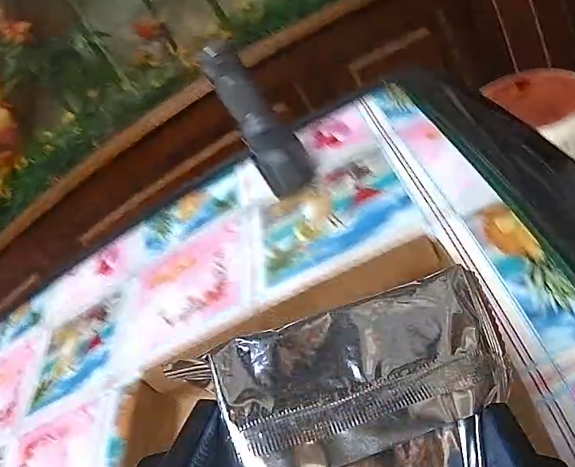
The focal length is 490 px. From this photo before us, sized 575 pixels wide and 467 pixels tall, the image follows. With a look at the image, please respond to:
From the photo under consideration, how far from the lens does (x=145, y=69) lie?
121.1 centimetres

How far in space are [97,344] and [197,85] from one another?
35.03 inches

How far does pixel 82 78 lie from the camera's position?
1198mm

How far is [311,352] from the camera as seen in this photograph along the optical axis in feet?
0.382

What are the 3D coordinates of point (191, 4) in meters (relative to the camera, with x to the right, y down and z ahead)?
(-0.260, -0.594, 1.165)

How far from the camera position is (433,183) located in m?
0.355

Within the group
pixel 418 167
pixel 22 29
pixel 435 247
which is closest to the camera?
pixel 435 247

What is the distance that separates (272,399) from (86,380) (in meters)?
0.358

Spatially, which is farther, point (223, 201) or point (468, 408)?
point (223, 201)

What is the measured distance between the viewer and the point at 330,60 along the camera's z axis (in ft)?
3.918

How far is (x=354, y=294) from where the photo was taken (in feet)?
0.890

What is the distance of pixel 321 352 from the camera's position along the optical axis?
0.116 metres

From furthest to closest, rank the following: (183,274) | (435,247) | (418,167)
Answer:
(183,274) > (418,167) > (435,247)

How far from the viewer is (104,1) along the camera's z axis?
111.3cm

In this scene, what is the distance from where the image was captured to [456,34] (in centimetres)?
119.2

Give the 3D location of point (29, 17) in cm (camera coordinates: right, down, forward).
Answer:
(-67.9, -56.7, 106.1)

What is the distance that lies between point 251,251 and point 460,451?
32.5 cm

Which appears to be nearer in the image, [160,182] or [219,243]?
[219,243]

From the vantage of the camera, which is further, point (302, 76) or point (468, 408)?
point (302, 76)

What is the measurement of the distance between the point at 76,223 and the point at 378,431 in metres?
1.323

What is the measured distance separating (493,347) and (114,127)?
1286 mm

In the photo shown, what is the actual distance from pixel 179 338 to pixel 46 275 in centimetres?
114.0

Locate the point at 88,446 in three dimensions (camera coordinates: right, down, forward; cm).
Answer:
(-15.9, 15.9, 33.3)
